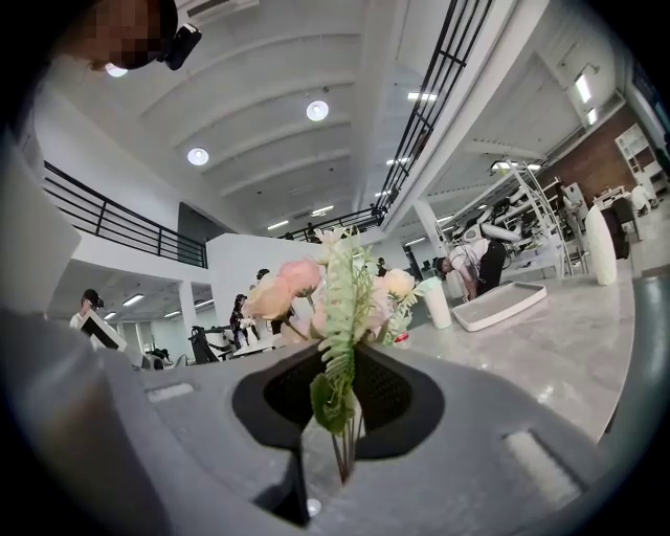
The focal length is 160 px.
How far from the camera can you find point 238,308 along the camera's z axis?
259.1 centimetres

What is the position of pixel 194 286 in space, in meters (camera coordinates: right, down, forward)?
(-4.104, 0.658, 3.569)

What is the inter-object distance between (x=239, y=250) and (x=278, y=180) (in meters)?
3.862

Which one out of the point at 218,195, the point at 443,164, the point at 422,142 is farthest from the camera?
the point at 218,195

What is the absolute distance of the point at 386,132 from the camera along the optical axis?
5.049 meters

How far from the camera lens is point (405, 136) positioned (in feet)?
9.514

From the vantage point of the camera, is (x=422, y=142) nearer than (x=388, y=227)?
Yes

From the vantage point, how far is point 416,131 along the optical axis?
2751mm

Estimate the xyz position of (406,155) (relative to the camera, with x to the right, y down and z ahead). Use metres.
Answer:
(1.829, -2.895, 3.582)

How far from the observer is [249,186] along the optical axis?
5.761 m

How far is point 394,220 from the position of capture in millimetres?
4770

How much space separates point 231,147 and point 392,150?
20.691ft

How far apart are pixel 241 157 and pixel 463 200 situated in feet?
26.117

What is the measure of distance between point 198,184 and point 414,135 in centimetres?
669.2

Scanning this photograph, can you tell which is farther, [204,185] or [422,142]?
[204,185]

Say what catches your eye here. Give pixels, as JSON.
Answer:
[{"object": "stems", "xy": [342, 445]}, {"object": "blooms", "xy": [304, 283]}]

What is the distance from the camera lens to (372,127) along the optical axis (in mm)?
3924

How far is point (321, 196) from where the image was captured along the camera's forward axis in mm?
7977
